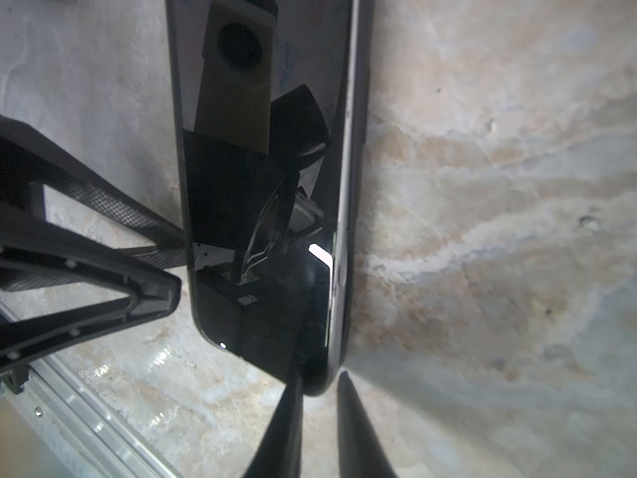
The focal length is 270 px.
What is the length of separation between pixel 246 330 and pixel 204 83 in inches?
3.41

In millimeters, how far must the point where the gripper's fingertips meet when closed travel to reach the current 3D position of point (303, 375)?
8

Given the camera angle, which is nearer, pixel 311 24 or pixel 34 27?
pixel 311 24

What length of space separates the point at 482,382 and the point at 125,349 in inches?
7.98

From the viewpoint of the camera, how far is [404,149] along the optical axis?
0.265 feet

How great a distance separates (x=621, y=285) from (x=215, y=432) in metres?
0.188

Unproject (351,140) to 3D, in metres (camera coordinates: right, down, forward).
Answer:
(0.010, -0.027, 0.079)

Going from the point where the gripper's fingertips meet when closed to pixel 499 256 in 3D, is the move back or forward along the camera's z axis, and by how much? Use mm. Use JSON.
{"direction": "back", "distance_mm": 17}

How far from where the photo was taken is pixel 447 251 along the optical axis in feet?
0.270

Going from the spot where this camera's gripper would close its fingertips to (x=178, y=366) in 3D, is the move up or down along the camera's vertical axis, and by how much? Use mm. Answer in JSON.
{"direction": "down", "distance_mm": 18}

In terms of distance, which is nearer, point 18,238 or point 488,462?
point 18,238

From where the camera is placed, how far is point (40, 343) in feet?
0.293

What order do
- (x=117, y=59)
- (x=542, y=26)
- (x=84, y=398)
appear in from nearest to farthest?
(x=542, y=26), (x=117, y=59), (x=84, y=398)

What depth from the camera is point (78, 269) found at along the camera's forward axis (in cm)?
8.4

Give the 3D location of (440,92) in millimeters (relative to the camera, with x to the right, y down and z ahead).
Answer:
(34, -38, 74)

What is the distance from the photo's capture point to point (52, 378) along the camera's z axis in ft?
0.789

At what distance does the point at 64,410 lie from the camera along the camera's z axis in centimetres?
24.4

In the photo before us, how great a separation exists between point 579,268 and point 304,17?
100 mm

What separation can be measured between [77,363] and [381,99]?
282 mm

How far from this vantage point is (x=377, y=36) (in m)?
0.077

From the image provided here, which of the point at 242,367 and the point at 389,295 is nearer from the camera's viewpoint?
the point at 389,295

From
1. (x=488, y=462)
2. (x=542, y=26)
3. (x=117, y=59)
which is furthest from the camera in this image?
(x=117, y=59)

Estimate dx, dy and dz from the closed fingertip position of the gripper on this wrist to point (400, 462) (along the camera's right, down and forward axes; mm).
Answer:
(34, 34, 13)

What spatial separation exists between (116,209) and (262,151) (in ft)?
0.229

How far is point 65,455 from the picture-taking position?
26.8cm

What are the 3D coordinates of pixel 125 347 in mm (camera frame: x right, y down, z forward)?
(-126, 67, 176)

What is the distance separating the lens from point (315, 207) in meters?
0.087
